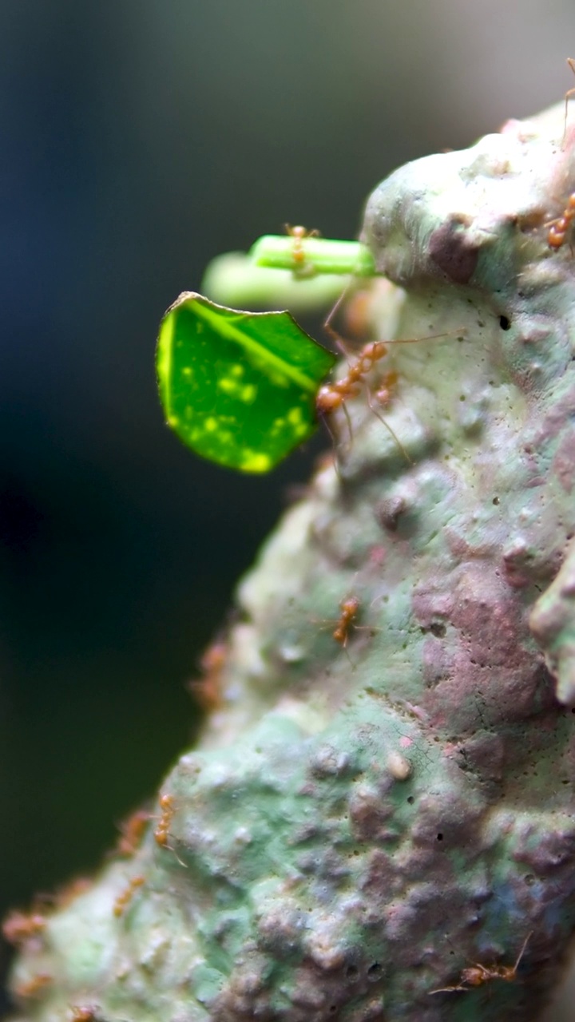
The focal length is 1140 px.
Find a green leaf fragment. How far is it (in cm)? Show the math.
Pixel: (239, 382)
Endpoints: (167, 312), (300, 442)
Apparent size = √((300 − 167)² + (442 − 312)²) = 186 px
Real size ≈ 1.5 cm
Depth = focal length × real size ÷ apparent size = 1140 × 1.5 ÷ 186 = 9.2 cm
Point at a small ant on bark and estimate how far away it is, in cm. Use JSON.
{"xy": [485, 973], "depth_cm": 8.1}
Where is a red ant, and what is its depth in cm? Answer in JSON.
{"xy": [355, 383], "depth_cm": 9.1}
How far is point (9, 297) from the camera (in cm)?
10.9
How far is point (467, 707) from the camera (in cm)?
8.0
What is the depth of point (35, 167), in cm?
11.0
